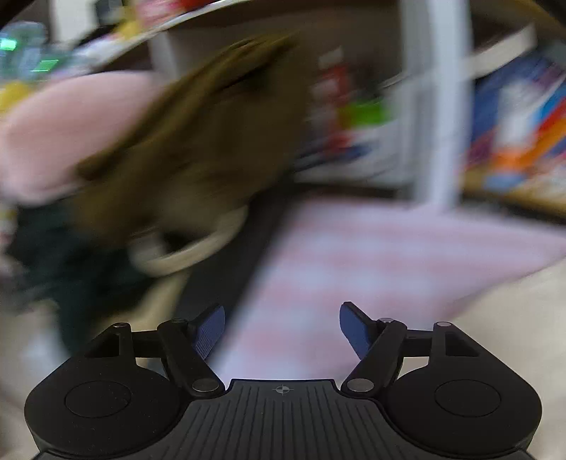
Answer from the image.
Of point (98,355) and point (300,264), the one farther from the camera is point (300,264).
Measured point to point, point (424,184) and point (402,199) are 4 cm apart.
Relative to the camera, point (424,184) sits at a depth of 25 cm.
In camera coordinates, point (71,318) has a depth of 19 cm.
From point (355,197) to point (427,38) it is 19 cm.
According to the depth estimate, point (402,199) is 25 cm from the camera.
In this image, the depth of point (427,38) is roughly 17 cm.
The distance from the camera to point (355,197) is 27 cm.
